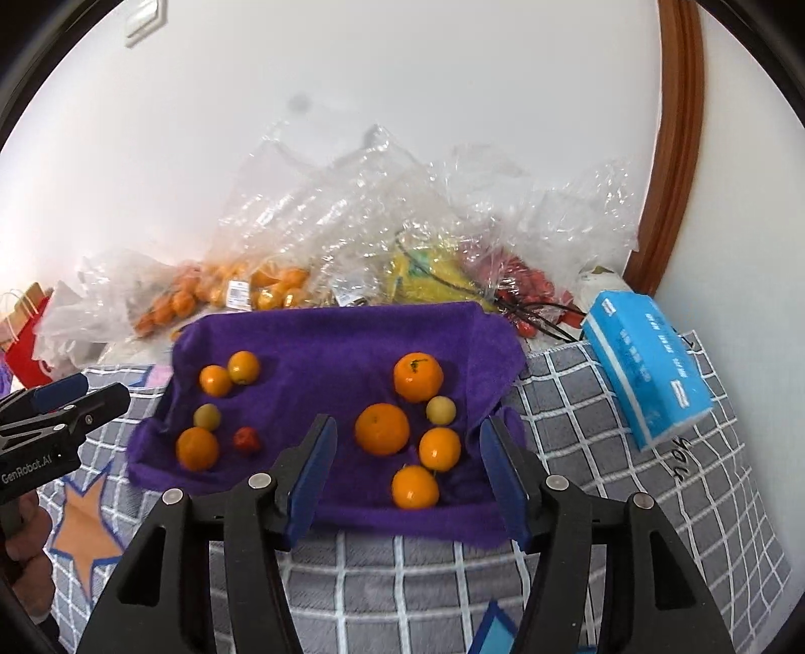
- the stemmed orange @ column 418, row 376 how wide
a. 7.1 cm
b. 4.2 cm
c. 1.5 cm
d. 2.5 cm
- b
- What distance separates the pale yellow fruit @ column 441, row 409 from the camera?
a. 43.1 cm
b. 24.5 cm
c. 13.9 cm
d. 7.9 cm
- b
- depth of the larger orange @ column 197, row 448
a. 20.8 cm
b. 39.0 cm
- a
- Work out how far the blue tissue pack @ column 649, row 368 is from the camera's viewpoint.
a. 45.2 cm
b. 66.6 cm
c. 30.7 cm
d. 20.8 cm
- d
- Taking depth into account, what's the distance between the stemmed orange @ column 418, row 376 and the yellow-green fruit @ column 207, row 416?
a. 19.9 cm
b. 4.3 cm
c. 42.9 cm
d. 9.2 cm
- a
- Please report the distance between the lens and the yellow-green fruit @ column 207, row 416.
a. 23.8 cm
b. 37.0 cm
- a
